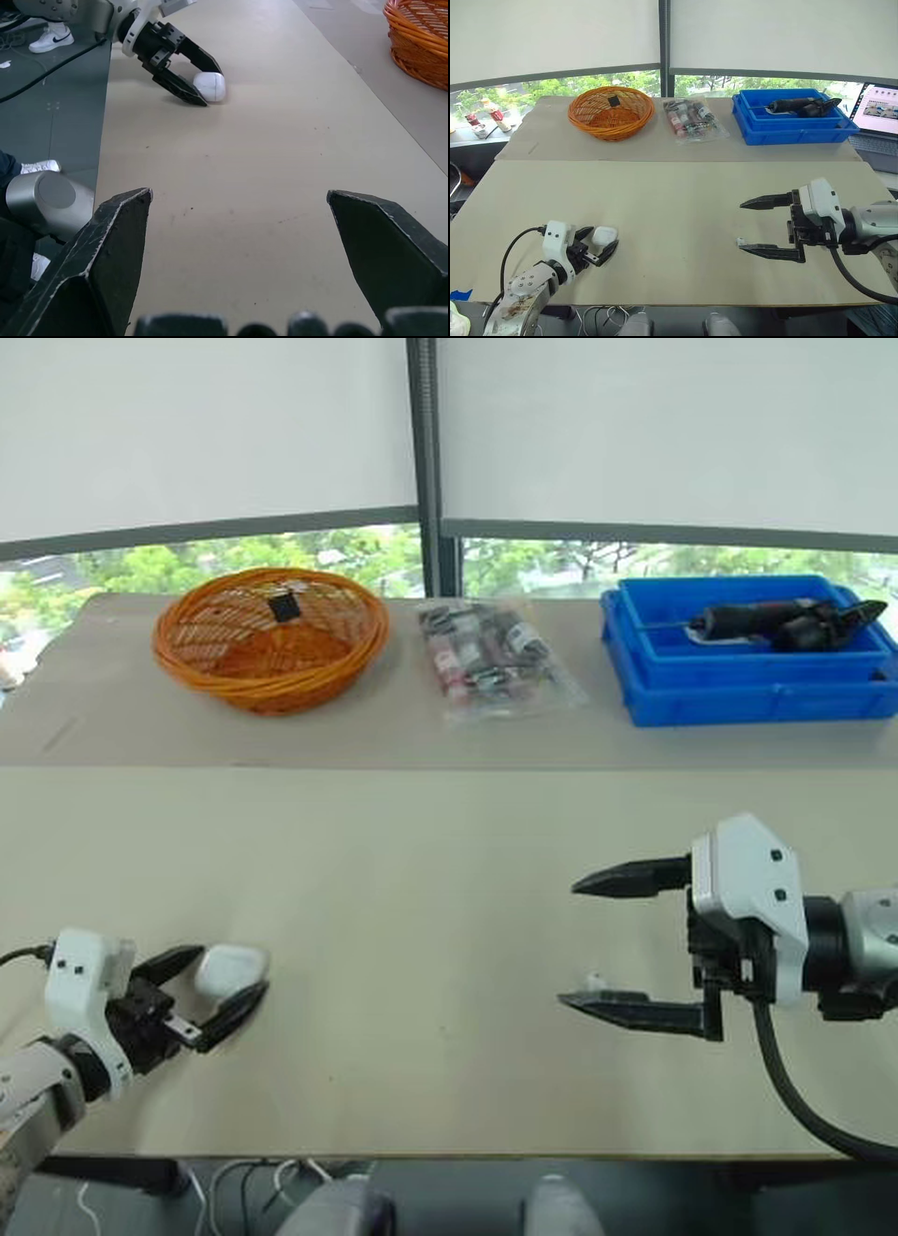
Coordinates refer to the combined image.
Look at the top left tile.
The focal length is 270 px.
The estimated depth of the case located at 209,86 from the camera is 35 centimeters.
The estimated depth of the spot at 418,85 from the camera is 41 centimeters.
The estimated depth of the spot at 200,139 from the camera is 31 centimeters.
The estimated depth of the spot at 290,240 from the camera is 24 centimeters.
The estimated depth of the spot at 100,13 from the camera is 30 centimeters.
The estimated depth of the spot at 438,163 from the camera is 30 centimeters.
